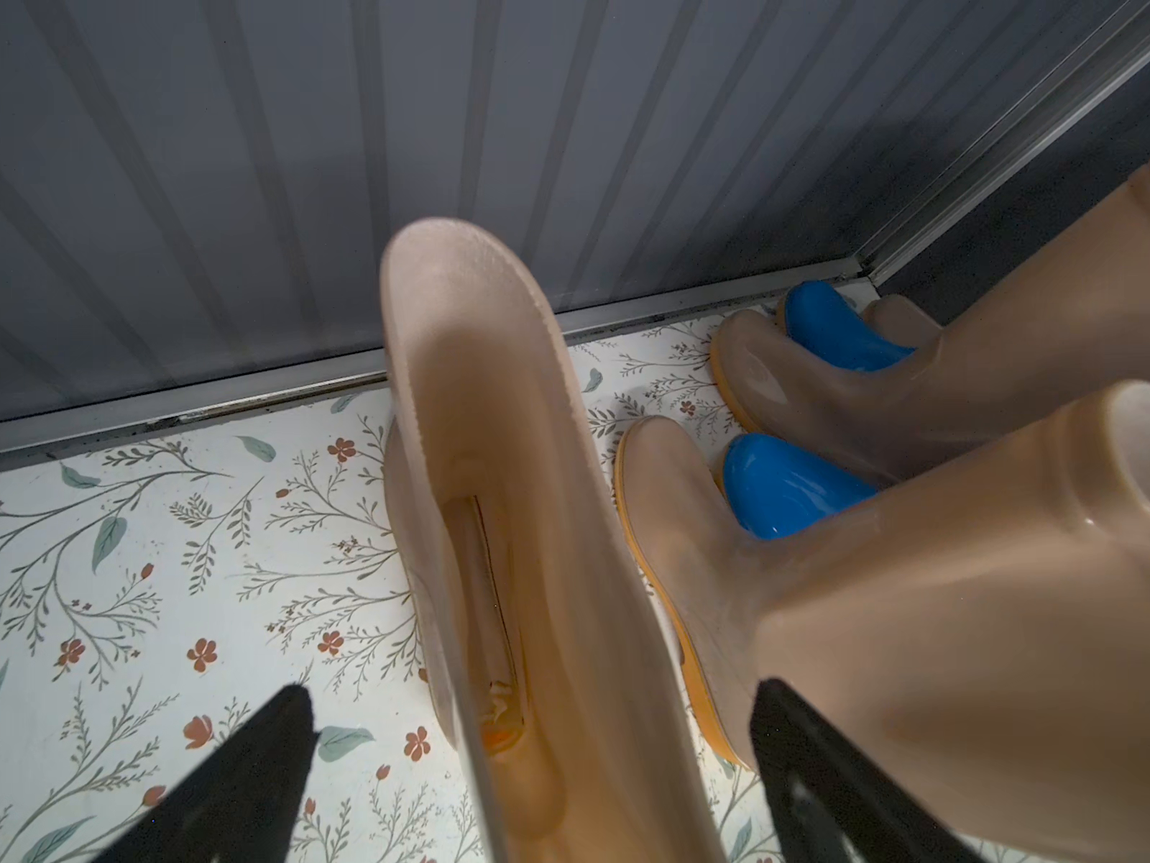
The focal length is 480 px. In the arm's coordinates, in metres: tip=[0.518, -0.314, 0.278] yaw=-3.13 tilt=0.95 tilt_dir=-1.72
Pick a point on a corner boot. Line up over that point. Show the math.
Corner boot: at (987, 618)
Going straight down, the gripper lands at: (445, 693)
Error right in the image ≈ 0.180 m
Error up in the image ≈ 0.023 m
Image right, in the arm's axes = (cos(yaw), sin(yaw)) = (cos(-3.13), sin(-3.13)) = (-1.000, -0.012)
Image up, in the arm's axes = (-sin(yaw), cos(yaw)) = (0.012, -1.000)
Move = error right · image right + error up · image up = 0.180 · (-1.000, -0.012) + 0.023 · (0.012, -1.000) = (-0.180, -0.025) m
Goal = tip + move = (0.518, -0.314) + (-0.180, -0.025) = (0.338, -0.339) m
Distance to move = √((-0.180)² + (-0.025)²) = 0.182 m
Lined up before the move (within 0.02 m)? 0.182 ≥ 0.02, so no
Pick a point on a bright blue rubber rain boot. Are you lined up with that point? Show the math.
Bright blue rubber rain boot: at (785, 490)
Going straight down, the gripper lands at: (445, 693)
Error right in the image ≈ 0.247 m
Error up in the image ≈ 0.130 m
Image right, in the arm's axes = (cos(yaw), sin(yaw)) = (cos(-3.13), sin(-3.13)) = (-1.000, -0.012)
Image up, in the arm's axes = (-sin(yaw), cos(yaw)) = (0.012, -1.000)
Move = error right · image right + error up · image up = 0.247 · (-1.000, -0.012) + 0.130 · (0.012, -1.000) = (-0.245, -0.133) m
Goal = tip + move = (0.518, -0.314) + (-0.245, -0.133) = (0.273, -0.447) m
Distance to move = √((-0.245)² + (-0.133)²) = 0.279 m
Lined up (within 0.02 m)? 0.279 ≥ 0.02, so no
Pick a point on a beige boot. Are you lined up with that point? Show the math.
Beige boot: at (1049, 325)
Going straight down, the gripper lands at: (445, 693)
Error right in the image ≈ 0.309 m
Error up in the image ≈ 0.171 m
Image right, in the arm's axes = (cos(yaw), sin(yaw)) = (cos(-3.13), sin(-3.13)) = (-1.000, -0.012)
Image up, in the arm's axes = (-sin(yaw), cos(yaw)) = (0.012, -1.000)
Move = error right · image right + error up · image up = 0.309 · (-1.000, -0.012) + 0.171 · (0.012, -1.000) = (-0.307, -0.175) m
Goal = tip + move = (0.518, -0.314) + (-0.307, -0.175) = (0.211, -0.489) m
Distance to move = √((-0.307)² + (-0.175)²) = 0.353 m
Lined up (within 0.02 m)? 0.353 ≥ 0.02, so no
